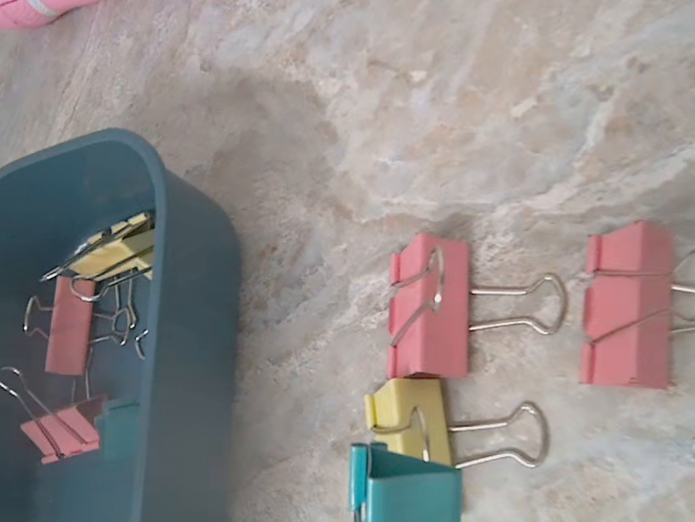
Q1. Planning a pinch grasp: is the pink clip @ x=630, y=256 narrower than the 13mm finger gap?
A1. Nope.

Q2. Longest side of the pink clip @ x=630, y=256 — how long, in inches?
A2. ~2.0in.

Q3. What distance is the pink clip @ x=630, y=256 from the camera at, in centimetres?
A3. ~21.1cm.

